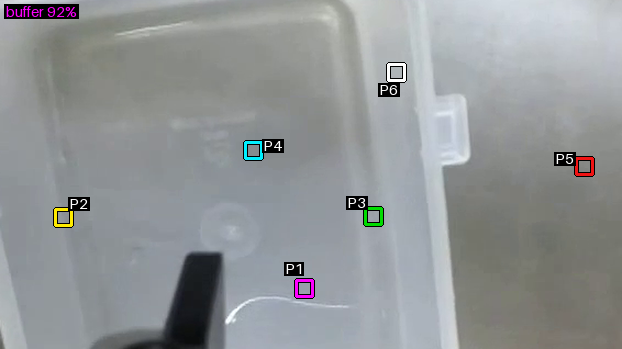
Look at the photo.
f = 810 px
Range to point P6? 284 mm
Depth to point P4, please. 285 mm
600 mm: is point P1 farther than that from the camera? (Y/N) N
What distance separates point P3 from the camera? 294 mm
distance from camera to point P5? 298 mm
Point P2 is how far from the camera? 284 mm
